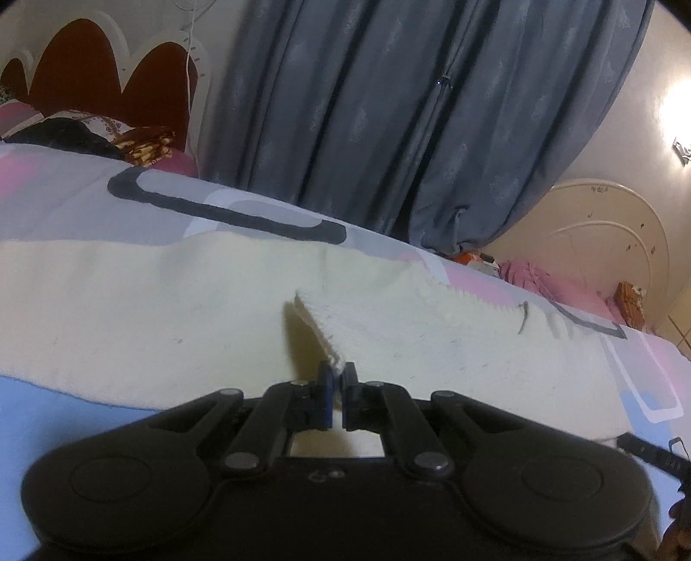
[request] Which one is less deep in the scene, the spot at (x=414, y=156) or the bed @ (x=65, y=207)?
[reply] The bed @ (x=65, y=207), by the look of it.
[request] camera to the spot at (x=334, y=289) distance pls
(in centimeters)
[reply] About 23.9 cm.
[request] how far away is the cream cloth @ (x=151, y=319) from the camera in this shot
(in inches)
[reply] It's 6.9 in away.
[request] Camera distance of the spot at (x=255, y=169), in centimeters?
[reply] About 102.1 cm from the camera.
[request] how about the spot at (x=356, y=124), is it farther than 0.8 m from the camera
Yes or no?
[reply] Yes.
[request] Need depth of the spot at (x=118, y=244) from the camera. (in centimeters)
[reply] 20.1 cm, roughly.
